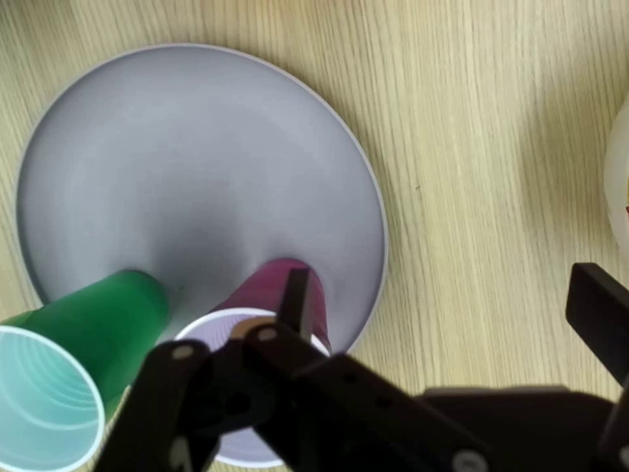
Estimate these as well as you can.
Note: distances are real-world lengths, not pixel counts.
Going straight from the spot at pixel (458, 384) to the spot at pixel (417, 422) covers 311 mm.
In this image, the depth of the spot at pixel (574, 87) is roughly 296 mm.
The spot at pixel (392, 406) has a depth from the camera of 84 mm.
